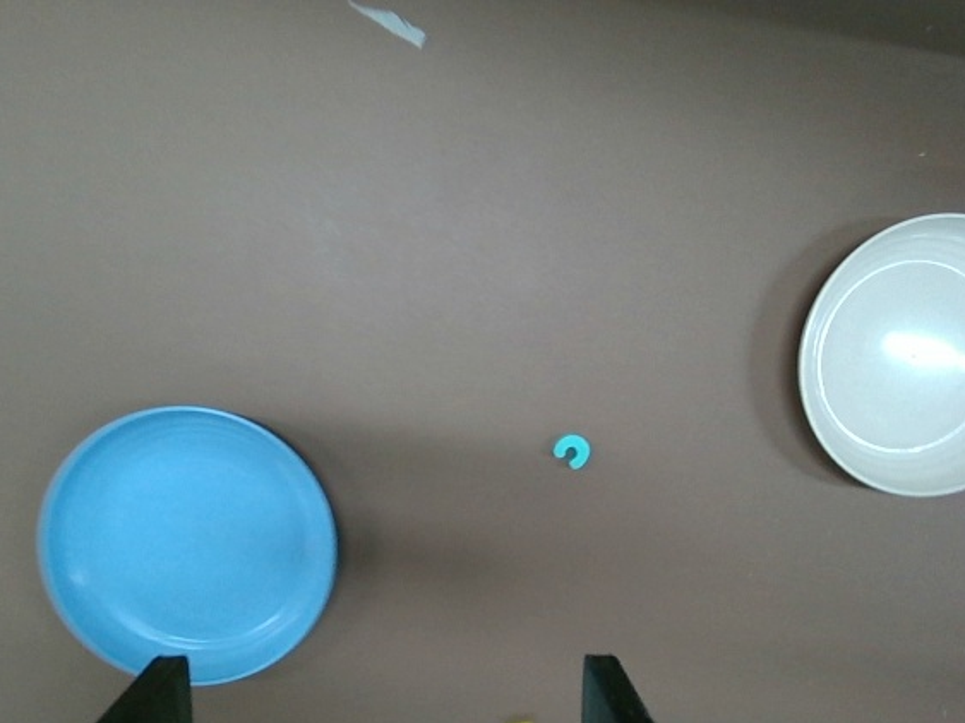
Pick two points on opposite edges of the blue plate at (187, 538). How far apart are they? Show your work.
Actual span ≈ 19.9 cm
Edge pixels: (42, 514), (333, 572)
Span in pixels = sqrt((333 - 42)^2 + (572 - 514)^2) = 297 px
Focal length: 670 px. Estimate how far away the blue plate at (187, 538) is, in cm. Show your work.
Distance = focal length * actual span / span in pixels = 670 * 19.9 / 297 = 44.9 cm
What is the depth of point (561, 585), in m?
0.494
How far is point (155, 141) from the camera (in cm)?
43.8
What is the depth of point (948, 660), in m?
0.518
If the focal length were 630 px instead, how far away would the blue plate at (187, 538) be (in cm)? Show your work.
Distance = focal length * actual span / span in pixels = 630 * 19.9 / 297 = 42.2 cm
